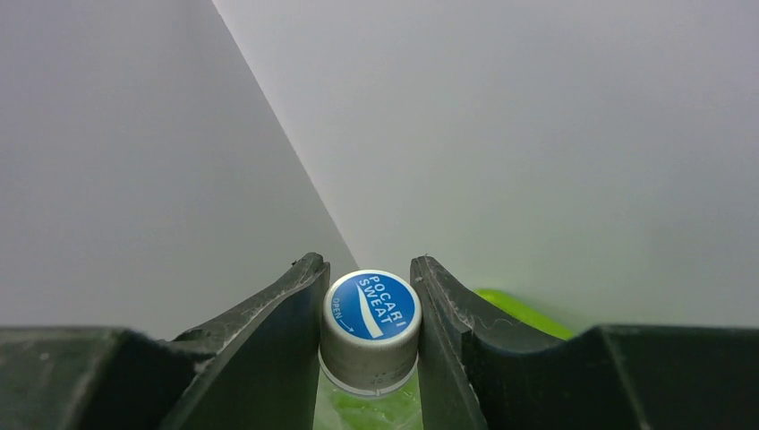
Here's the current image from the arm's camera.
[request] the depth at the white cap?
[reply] 115 millimeters
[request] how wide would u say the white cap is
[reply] 28 millimeters
